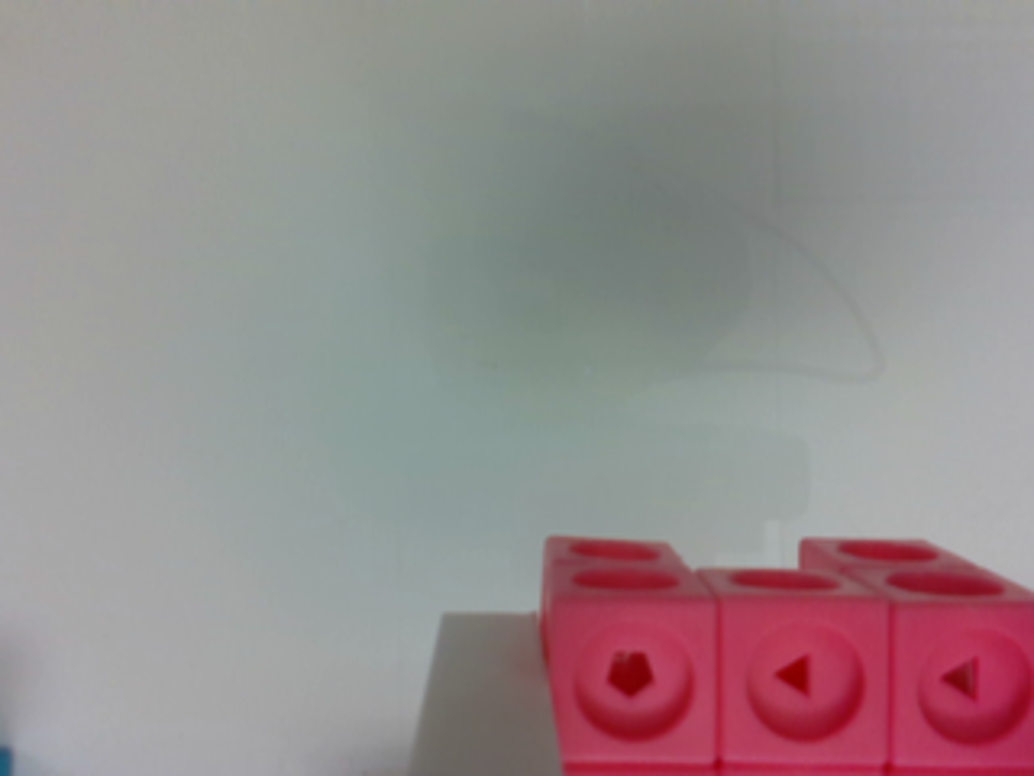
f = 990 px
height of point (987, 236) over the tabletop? about 0.000 m
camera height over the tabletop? about 0.195 m
